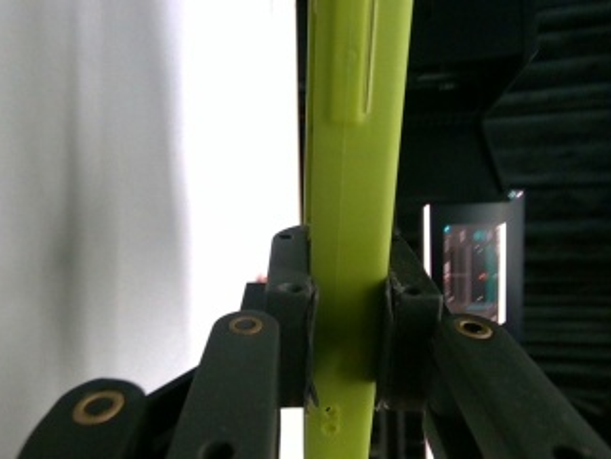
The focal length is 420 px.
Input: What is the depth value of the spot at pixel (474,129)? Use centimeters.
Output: Roughly 162.6 centimeters.
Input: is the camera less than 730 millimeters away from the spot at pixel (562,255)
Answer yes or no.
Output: No.
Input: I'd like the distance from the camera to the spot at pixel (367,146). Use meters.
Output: Roughly 0.072 meters.
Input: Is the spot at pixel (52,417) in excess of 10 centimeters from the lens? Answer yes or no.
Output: No.
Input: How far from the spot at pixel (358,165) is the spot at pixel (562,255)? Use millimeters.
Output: Roughly 2045 millimeters.
